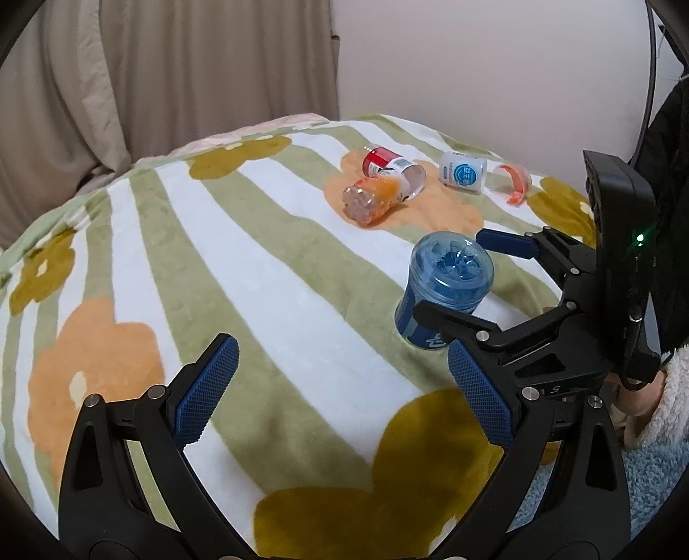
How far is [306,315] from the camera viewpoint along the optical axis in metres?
0.23

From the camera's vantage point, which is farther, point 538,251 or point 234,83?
point 234,83

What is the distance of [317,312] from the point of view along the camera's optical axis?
0.23 m

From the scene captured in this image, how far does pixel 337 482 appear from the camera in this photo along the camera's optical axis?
0.13 meters

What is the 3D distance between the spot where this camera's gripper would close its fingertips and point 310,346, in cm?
8.7

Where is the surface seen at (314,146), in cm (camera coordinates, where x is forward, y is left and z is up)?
(49.9, 6.0, 24.5)

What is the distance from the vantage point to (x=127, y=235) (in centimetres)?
34.6

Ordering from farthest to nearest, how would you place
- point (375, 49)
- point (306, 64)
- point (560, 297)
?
point (306, 64), point (375, 49), point (560, 297)

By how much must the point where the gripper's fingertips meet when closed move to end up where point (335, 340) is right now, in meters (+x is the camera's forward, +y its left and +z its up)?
(0.082, 0.007, -0.026)

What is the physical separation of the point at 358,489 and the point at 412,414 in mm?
67

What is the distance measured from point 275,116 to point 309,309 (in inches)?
42.32

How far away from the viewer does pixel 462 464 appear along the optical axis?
13.2 cm

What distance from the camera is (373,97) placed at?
0.90 meters

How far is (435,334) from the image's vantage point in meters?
0.19

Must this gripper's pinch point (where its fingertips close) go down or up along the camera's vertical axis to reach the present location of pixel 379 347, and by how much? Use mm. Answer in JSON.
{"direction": "down", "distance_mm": 31}

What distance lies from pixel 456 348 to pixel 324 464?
0.379 feet

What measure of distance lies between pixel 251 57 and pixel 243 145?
609mm

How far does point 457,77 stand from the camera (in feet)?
2.05

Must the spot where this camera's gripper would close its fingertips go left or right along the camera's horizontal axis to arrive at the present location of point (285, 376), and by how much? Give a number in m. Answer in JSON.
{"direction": "left", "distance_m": 0.045}

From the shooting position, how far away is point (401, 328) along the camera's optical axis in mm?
215

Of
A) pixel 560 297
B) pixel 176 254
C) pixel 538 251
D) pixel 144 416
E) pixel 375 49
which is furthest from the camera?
pixel 375 49

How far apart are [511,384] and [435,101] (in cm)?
92.6

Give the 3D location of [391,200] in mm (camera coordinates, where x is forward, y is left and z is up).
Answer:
(347, -64, 89)

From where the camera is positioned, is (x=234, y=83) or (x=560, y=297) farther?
(x=234, y=83)

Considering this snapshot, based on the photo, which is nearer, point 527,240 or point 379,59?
point 527,240

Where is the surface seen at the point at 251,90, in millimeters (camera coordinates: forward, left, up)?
(848, 370, 709)

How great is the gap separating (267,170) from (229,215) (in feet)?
0.43
